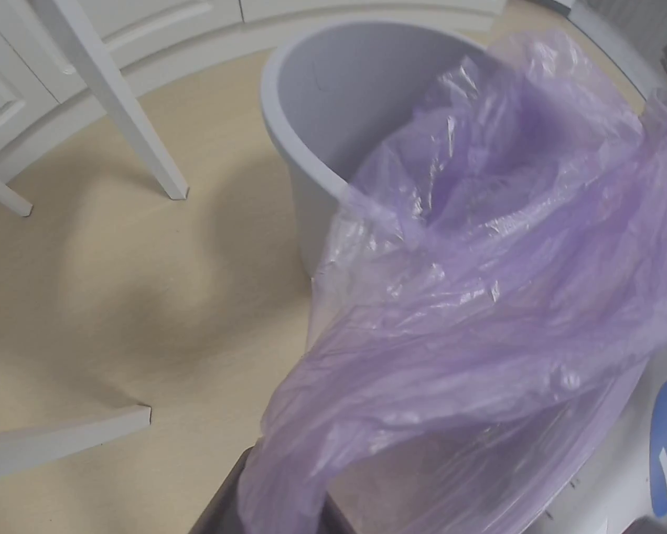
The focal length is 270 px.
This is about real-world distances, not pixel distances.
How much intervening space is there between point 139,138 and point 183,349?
265 millimetres

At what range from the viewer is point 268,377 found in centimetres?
29.9

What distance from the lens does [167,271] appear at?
13.05 inches

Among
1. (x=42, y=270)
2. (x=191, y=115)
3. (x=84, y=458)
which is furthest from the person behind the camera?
(x=191, y=115)

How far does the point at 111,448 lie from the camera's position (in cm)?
23.2

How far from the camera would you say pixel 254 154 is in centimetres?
41.6

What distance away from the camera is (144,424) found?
24.5 centimetres

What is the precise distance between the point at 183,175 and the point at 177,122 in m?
0.140

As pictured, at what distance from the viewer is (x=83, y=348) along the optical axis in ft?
0.898

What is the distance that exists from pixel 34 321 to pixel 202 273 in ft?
1.068

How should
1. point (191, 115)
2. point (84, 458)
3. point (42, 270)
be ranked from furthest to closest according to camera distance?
point (191, 115) → point (42, 270) → point (84, 458)

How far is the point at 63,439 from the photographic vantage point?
0.116 m

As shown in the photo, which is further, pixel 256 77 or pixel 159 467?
pixel 256 77

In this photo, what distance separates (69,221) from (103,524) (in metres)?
0.516

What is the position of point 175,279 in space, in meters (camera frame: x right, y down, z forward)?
(-0.214, 0.013, 0.329)

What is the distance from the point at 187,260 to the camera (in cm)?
34.1

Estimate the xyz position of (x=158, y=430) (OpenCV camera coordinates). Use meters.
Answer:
(-0.215, 0.205, 0.255)

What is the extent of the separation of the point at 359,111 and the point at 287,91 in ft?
0.384

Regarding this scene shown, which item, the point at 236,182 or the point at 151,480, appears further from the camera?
the point at 236,182

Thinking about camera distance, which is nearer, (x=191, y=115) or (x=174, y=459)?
(x=174, y=459)

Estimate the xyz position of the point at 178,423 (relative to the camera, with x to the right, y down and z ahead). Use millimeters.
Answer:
(-186, 193, 263)

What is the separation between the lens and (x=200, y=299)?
12.76 inches

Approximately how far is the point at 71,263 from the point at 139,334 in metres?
0.196
